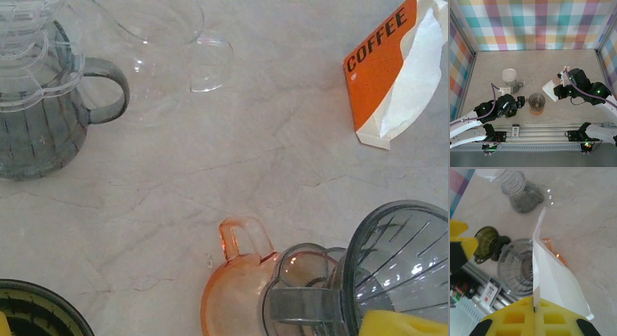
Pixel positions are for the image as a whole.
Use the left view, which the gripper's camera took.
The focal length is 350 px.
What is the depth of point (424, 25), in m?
0.360
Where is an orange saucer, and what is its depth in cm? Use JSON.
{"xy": [236, 308], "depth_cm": 29.4}
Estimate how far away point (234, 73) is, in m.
0.396
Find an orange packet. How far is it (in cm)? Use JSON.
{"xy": [381, 68], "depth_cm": 39.7}
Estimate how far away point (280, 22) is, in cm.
45.9
